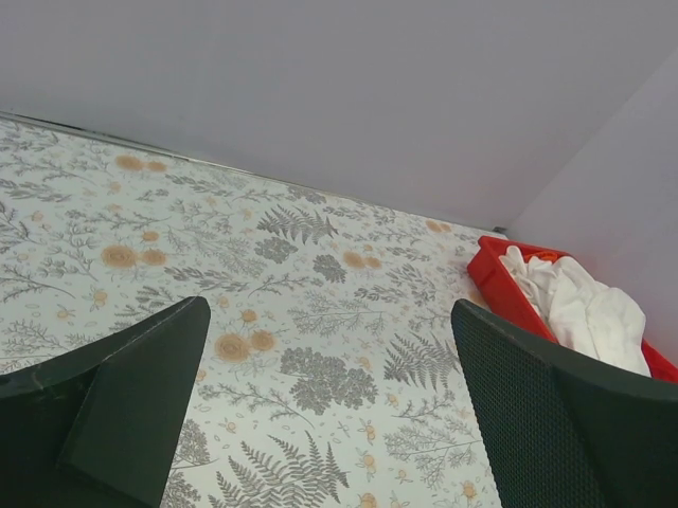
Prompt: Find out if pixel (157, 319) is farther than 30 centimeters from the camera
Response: No.

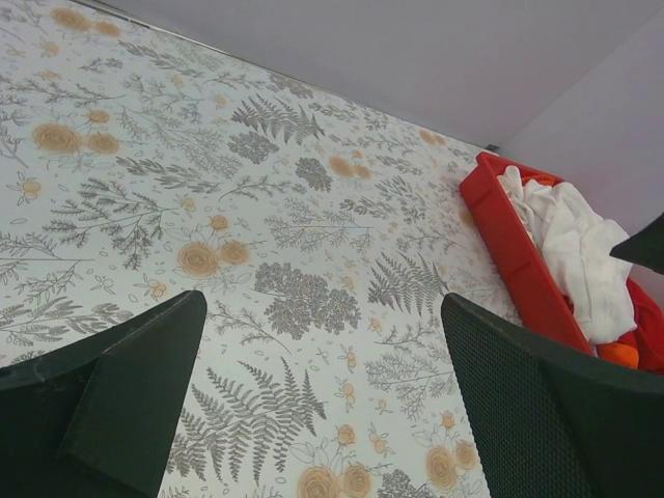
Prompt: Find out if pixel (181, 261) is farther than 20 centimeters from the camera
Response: Yes.

